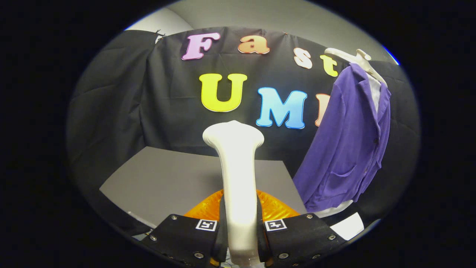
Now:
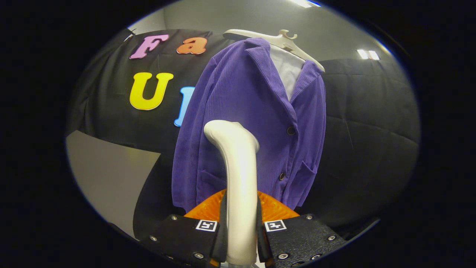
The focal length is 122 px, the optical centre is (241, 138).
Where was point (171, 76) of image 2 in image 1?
[244, 77]
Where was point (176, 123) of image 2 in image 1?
[258, 123]
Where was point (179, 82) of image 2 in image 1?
[253, 83]
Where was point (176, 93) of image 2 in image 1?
[253, 94]
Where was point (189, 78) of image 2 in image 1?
[263, 78]
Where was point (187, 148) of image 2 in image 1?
[328, 158]
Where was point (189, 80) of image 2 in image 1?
[264, 80]
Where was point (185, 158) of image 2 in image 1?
[325, 165]
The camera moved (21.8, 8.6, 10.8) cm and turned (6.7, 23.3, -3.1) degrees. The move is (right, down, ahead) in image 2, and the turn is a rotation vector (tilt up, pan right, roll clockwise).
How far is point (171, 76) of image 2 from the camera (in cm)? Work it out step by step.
Match in image 1: (244, 77)
Lens distortion: too large to triangulate
Depth ≈ 61.4 cm
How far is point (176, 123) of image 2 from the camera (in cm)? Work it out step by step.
Match in image 1: (258, 123)
Lens distortion: too large to triangulate
Depth ≈ 70.5 cm
